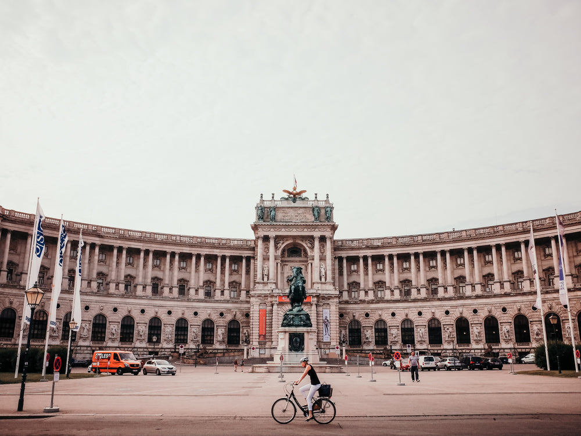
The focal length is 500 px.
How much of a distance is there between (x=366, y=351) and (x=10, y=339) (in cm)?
4877

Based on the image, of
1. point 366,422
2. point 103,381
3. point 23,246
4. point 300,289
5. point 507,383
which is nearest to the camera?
point 366,422

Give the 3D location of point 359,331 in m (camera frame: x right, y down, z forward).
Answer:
(10.86, 17.77, 78.00)

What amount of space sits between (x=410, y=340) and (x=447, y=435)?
6525 cm

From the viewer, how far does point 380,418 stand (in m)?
16.3

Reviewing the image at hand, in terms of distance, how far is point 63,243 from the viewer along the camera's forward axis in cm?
4019

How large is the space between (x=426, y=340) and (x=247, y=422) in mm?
63334

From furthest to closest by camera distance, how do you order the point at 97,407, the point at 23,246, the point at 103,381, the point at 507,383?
the point at 23,246 > the point at 103,381 > the point at 507,383 > the point at 97,407

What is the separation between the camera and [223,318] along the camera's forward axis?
78.6m

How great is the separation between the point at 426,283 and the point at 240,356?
3050 centimetres

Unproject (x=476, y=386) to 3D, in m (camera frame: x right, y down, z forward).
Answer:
(10.53, 9.54, 28.30)

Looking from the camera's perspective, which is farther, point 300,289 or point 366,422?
point 300,289

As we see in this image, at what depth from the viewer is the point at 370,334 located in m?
77.2

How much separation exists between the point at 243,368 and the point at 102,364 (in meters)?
14.7

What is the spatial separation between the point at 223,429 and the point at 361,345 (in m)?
65.6

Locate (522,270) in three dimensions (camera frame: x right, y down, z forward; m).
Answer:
(32.84, 7.44, 70.56)

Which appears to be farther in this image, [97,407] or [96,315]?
[96,315]

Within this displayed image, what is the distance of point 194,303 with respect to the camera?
256 feet

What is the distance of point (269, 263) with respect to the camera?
77.8 metres

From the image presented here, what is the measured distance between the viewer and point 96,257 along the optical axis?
7331 centimetres

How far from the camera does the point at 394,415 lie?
55.2ft

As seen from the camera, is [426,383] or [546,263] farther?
[546,263]

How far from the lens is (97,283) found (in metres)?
74.1
